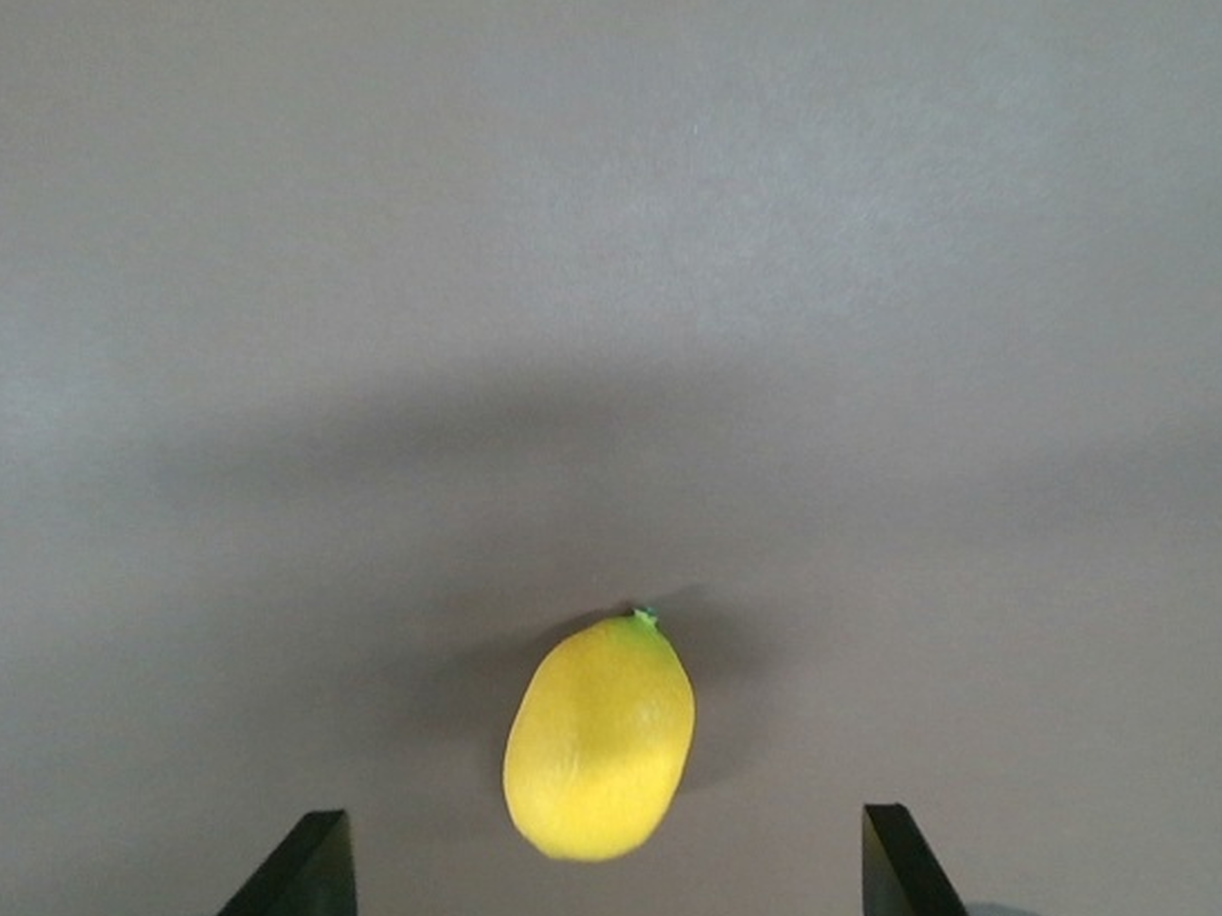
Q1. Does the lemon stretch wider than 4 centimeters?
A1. yep

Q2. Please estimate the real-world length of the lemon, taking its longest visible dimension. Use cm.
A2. approximately 9.3 centimeters

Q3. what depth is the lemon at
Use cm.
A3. approximately 28.7 centimeters

